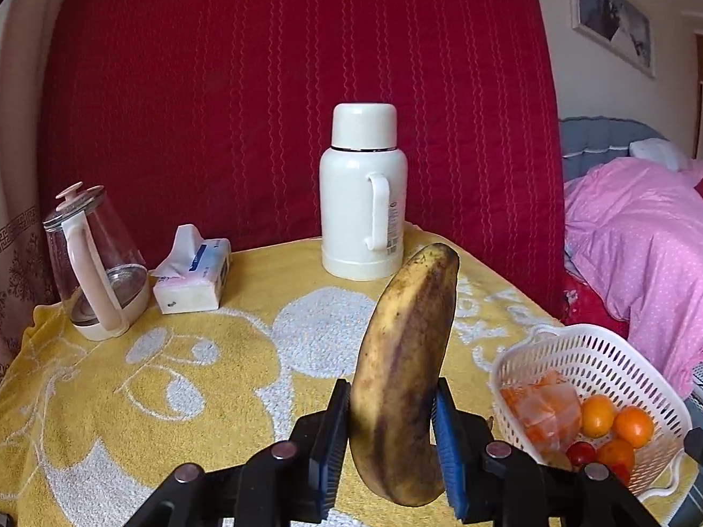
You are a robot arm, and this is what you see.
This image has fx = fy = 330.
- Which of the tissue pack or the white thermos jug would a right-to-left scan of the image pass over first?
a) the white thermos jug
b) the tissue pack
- a
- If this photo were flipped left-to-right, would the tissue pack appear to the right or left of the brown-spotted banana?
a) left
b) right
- b
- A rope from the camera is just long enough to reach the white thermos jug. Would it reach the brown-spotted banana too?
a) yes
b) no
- a
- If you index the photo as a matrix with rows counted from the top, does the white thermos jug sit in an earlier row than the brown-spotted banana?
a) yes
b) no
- a
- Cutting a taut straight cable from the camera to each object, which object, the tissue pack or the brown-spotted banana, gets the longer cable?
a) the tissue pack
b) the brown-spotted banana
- a
